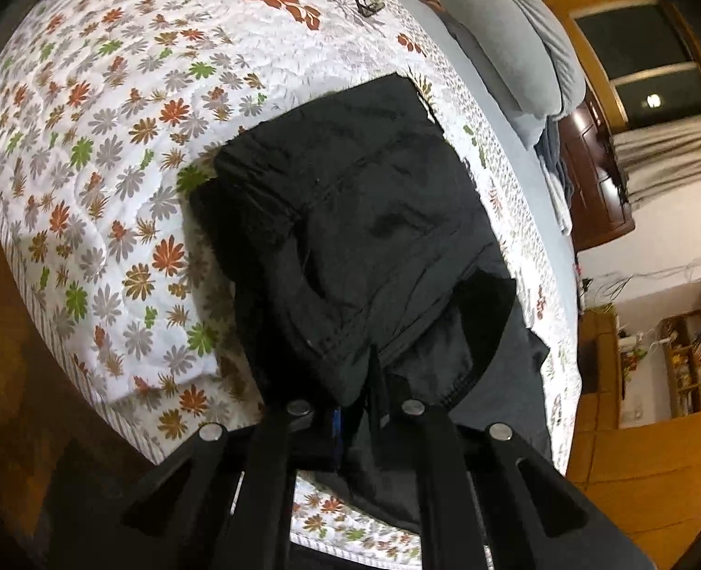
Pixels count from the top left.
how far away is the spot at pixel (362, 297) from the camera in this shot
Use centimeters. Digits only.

10.7

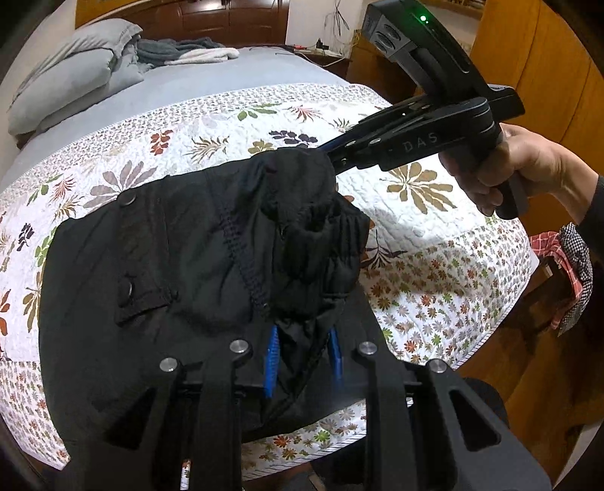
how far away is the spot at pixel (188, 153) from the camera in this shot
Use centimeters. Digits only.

36.0

